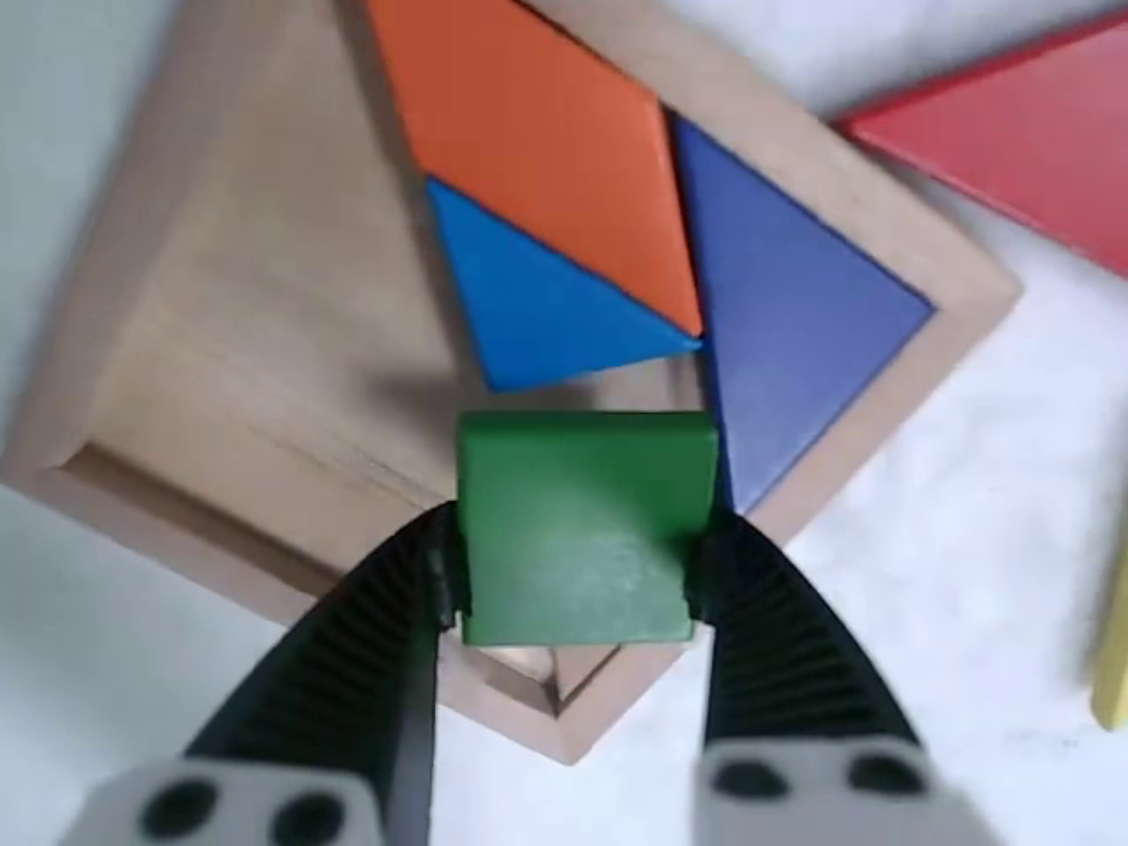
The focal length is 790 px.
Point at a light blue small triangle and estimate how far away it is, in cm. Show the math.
Pixel: (538, 300)
Edge pixels: (490, 385), (565, 260)
Size in pixels = √((565 − 490)² + (385 − 260)²) = 146 px
True size ≈ 2.3 cm
Distance from the camera = focal length × true size / size in pixels = 790 × 2.3 / 146 = 12.4 cm
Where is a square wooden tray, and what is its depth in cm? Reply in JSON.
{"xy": [133, 415], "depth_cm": 13.9}
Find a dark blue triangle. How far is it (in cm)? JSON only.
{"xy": [785, 337], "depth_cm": 12.2}
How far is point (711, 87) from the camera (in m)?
0.108
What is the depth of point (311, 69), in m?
0.115
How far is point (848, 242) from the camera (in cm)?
11.6
